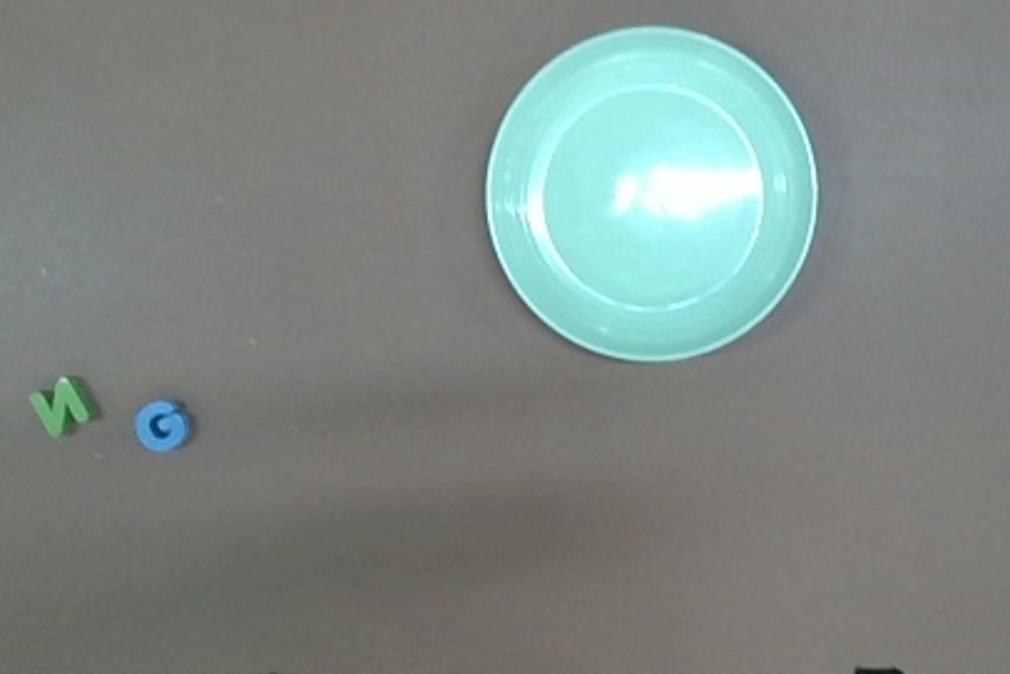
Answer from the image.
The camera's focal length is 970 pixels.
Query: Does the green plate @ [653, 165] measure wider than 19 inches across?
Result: no
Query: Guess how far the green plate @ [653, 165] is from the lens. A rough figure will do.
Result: 23 inches
